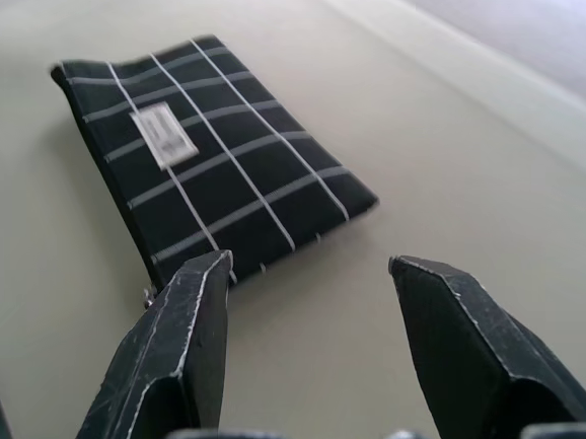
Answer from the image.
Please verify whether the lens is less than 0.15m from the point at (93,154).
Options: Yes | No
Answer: No
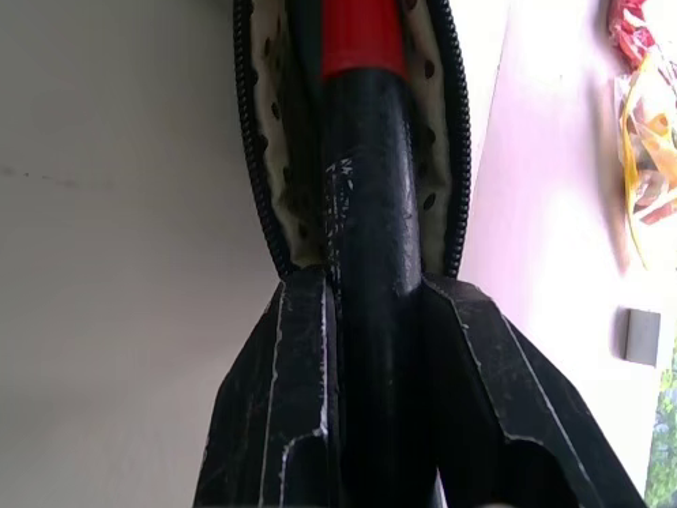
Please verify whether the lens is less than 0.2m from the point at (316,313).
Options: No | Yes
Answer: Yes
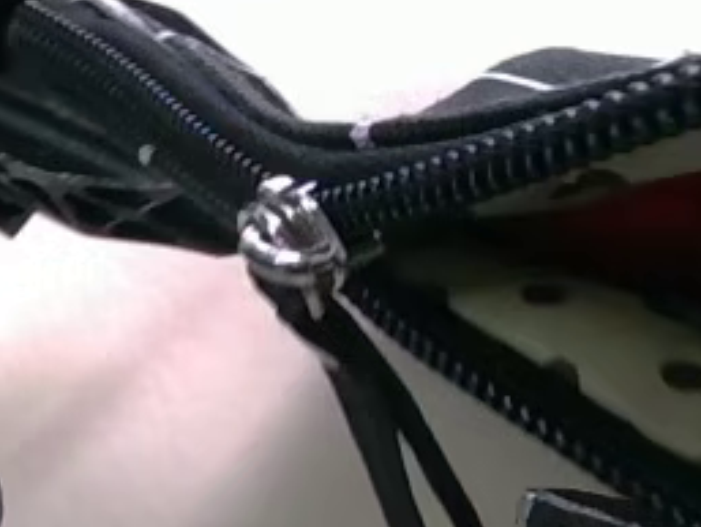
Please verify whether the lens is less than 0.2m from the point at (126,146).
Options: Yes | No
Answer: Yes
